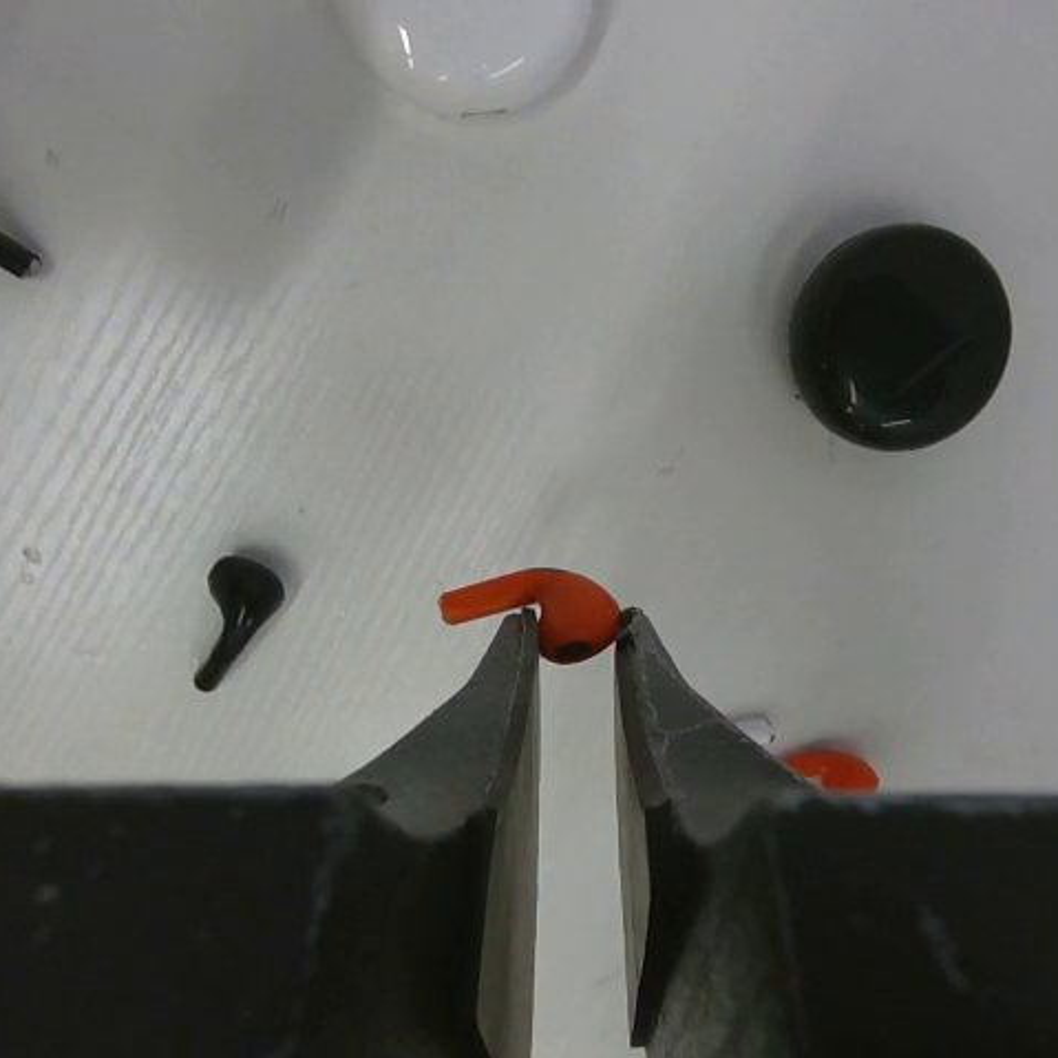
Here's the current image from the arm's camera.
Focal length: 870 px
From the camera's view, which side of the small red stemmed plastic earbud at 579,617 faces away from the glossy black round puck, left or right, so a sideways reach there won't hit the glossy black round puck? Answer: Left
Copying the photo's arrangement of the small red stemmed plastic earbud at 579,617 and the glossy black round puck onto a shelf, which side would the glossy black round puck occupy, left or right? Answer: Right
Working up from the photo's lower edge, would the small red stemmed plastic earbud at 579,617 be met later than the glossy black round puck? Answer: No
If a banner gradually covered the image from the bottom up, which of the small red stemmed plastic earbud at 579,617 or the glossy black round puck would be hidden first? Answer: The small red stemmed plastic earbud
